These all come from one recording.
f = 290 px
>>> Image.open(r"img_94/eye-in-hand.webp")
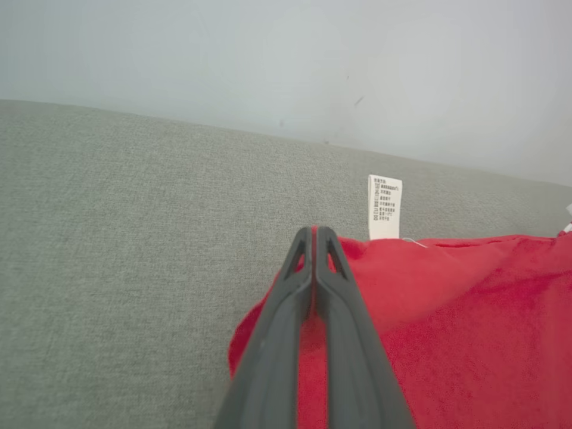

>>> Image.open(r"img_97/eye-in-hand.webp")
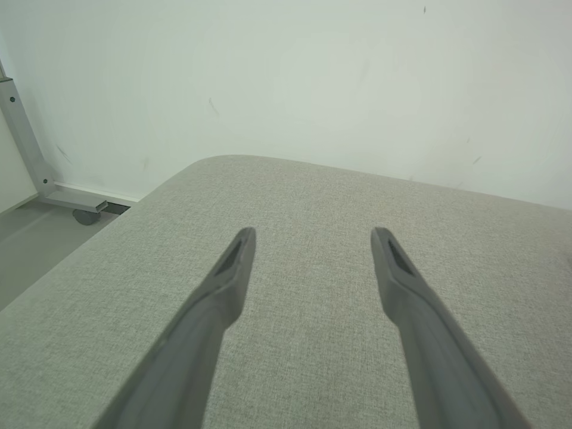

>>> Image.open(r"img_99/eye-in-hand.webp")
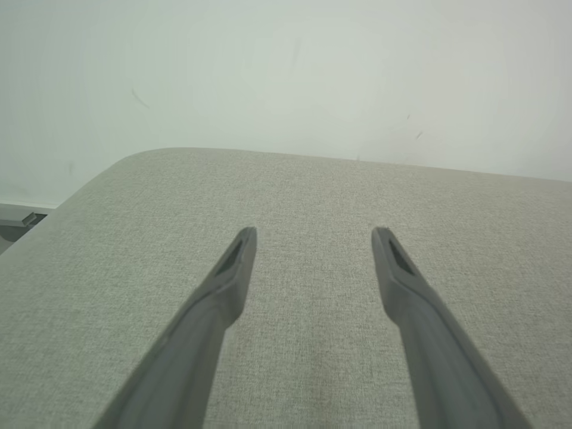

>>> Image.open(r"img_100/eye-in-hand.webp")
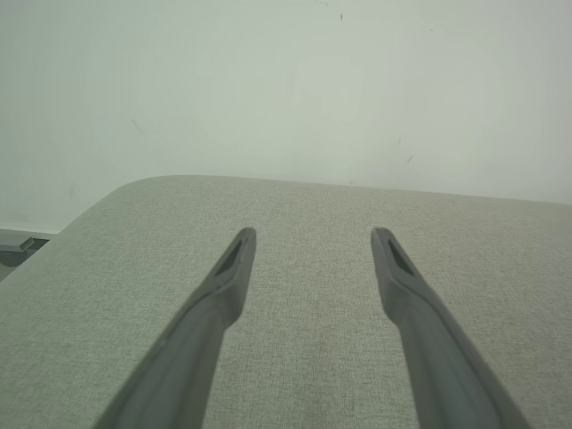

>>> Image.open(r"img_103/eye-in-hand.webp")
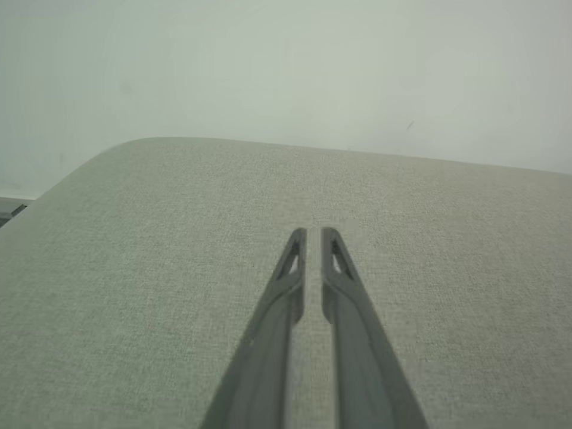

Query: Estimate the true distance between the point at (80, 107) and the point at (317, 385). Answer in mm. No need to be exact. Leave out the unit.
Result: 679
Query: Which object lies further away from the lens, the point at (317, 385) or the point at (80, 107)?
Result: point at (80, 107)
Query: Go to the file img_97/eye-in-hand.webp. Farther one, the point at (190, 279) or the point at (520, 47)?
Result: point at (520, 47)
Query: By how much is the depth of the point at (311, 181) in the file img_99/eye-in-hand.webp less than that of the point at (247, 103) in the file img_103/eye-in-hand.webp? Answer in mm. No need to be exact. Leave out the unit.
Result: 212
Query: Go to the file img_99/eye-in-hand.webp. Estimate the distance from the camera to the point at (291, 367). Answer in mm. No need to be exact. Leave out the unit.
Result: 178
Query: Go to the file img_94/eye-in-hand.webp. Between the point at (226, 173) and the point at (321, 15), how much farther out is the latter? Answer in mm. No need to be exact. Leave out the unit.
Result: 128
